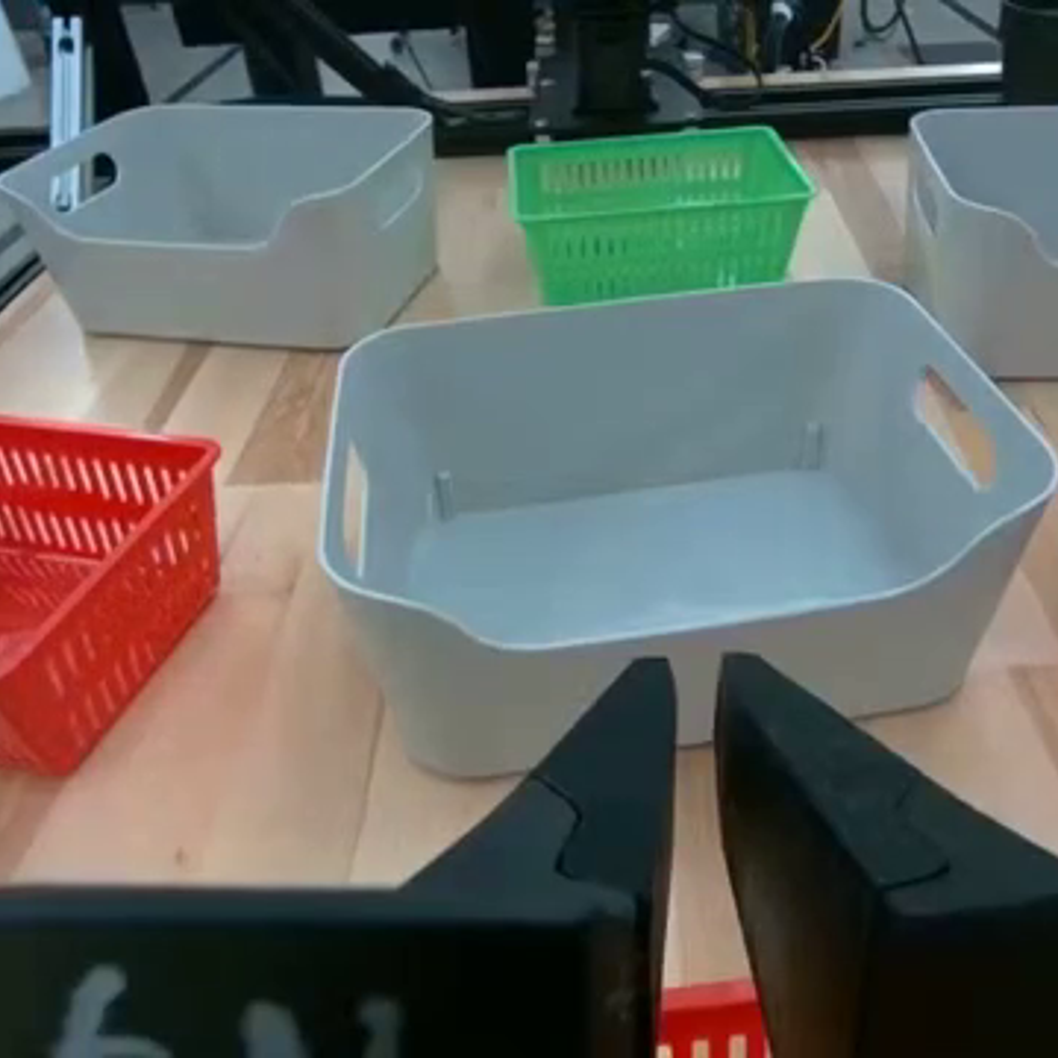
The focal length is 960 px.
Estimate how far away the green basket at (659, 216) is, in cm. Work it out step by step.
Physical size ≈ 14.4 cm
Opposite edges: (525, 227), (806, 201)
Size in the image = √((806 − 525)² + (227 − 201)²) = 282 px
Depth = focal length × physical size / size in the image = 960 × 14.4 / 282 = 49.0 cm
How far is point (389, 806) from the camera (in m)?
0.295
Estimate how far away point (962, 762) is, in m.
0.293
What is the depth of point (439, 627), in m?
0.243
